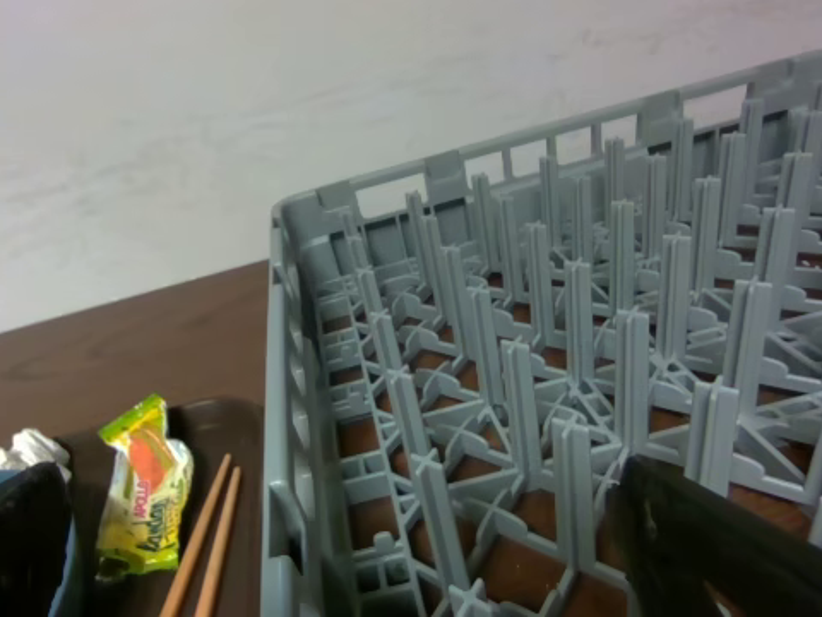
[request] State the lateral offset of the wrapper with respect to the gripper tips. I need it in millimetres.
[reply] 117 mm to the left
[request] 100 mm forward along the gripper axis — would that still leave it short of the wrapper?
[reply] yes
